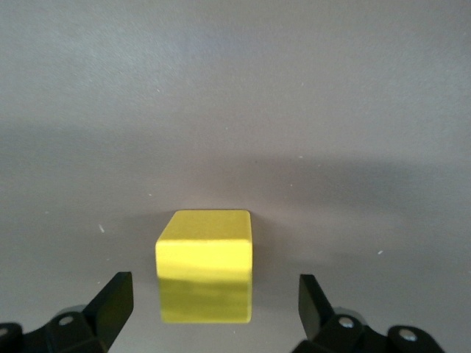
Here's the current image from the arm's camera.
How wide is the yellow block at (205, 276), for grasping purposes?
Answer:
Probably around 2.0 inches.
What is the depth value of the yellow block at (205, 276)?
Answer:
About 5.8 inches from the camera.
